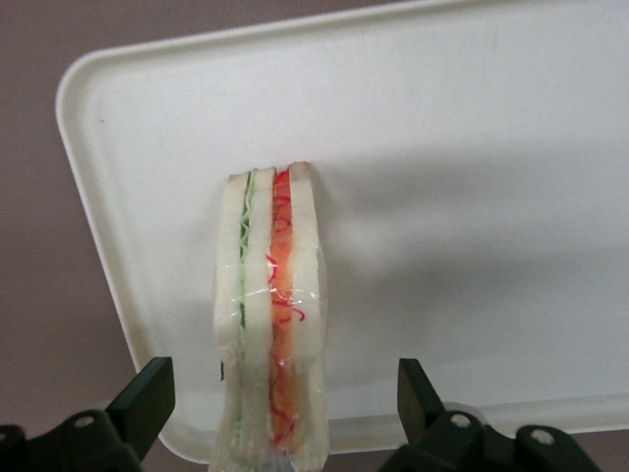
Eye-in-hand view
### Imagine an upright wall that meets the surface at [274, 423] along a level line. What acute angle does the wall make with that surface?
approx. 57 degrees

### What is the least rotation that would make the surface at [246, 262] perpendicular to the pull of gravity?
approx. 51 degrees

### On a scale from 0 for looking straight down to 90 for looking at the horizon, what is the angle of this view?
approx. 16 degrees

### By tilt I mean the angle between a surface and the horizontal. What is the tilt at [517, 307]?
approx. 1 degree

